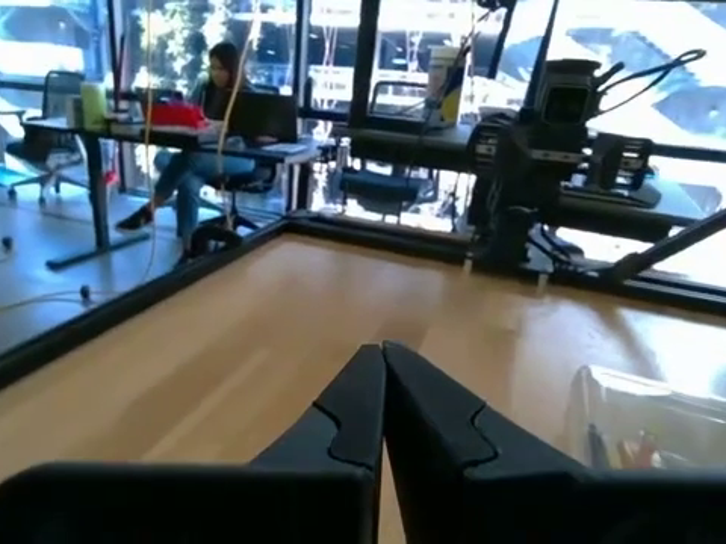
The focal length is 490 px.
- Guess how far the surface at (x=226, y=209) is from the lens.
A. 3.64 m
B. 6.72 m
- A.
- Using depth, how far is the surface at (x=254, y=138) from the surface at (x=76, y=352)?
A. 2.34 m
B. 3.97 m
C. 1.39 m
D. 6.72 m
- A.
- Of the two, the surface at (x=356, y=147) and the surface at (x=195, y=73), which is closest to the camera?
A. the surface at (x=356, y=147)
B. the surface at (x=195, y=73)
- A.
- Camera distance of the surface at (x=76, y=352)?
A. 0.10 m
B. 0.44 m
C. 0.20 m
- B.
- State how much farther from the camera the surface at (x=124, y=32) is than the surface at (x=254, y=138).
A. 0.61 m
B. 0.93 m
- B.
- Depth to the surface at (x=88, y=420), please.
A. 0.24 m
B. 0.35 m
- B.
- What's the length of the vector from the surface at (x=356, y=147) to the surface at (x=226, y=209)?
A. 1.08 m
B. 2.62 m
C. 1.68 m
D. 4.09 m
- B.
